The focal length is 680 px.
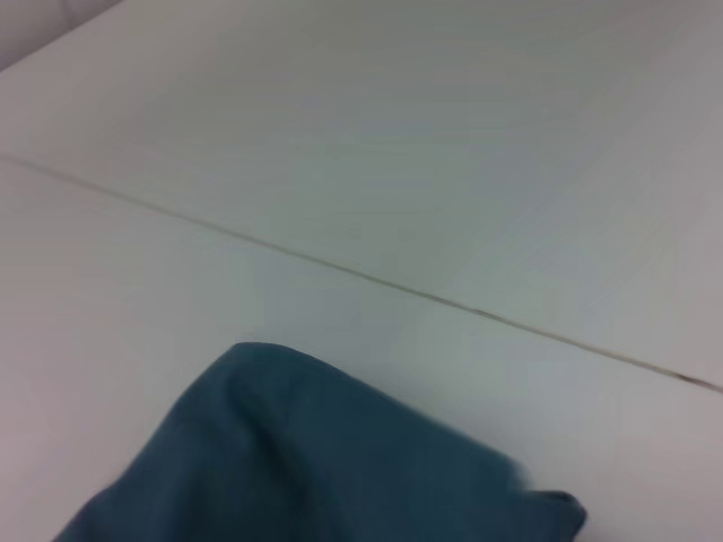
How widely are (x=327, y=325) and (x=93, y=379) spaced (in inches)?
5.40

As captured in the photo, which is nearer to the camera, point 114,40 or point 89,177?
point 89,177

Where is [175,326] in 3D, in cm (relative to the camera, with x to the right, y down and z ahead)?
(-11.8, 3.3, 42.0)

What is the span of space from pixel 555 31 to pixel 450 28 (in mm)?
100

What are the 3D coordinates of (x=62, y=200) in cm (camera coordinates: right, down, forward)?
(-23.9, -5.7, 53.9)

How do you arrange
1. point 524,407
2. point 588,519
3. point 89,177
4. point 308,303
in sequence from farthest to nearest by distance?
point 89,177 > point 308,303 > point 524,407 > point 588,519

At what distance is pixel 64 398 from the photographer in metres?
0.39

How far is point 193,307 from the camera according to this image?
1.411 feet

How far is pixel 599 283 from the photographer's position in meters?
0.40

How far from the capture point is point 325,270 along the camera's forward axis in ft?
1.45

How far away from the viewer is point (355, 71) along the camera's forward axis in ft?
2.08

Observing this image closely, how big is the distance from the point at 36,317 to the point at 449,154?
12.14 inches

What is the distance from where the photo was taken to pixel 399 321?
40.0cm

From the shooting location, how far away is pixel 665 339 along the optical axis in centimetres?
36.7

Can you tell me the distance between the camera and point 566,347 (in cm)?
37.1

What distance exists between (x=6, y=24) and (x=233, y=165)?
15.06 inches

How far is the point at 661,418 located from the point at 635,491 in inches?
1.72

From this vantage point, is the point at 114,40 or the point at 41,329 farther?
the point at 114,40

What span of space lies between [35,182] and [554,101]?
16.79 inches

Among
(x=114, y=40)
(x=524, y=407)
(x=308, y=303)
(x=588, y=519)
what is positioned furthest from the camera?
(x=114, y=40)

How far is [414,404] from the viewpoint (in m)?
0.36

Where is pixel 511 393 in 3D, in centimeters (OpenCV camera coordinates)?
(7.3, 6.2, 35.3)
